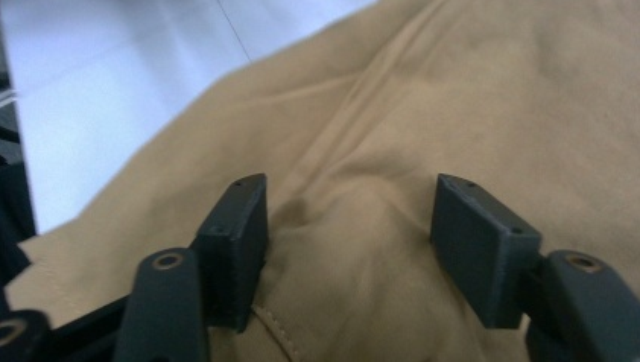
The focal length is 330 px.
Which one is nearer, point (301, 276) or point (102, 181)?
point (301, 276)

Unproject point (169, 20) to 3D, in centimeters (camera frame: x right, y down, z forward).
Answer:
(-7.4, -7.9, 16.1)

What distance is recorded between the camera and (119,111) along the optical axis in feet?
0.48

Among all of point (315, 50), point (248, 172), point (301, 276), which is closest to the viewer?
point (301, 276)

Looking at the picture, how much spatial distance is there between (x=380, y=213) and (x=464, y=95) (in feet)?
0.18

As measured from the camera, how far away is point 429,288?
0.291 ft

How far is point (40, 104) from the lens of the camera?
0.15 m

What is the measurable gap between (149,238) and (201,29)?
10.4cm

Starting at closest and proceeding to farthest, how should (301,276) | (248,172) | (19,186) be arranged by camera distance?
1. (301,276)
2. (248,172)
3. (19,186)

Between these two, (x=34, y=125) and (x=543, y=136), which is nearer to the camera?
(x=543, y=136)

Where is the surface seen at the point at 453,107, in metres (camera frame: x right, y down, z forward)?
(0.046, -0.025, 0.113)

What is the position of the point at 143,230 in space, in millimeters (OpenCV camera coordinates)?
(-58, 16, 107)

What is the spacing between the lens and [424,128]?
0.11m

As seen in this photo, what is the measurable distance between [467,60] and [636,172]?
68mm

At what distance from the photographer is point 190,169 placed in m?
0.12

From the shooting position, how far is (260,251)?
9.0 cm

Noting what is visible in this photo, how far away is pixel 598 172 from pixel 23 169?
0.36 m

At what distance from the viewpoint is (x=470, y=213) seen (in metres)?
0.08

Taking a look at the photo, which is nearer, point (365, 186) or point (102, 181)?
point (365, 186)

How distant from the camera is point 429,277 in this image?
0.09 metres

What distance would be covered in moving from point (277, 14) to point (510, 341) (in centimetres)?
15.6

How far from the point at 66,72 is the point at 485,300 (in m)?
0.20

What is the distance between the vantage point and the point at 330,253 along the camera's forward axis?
92 millimetres
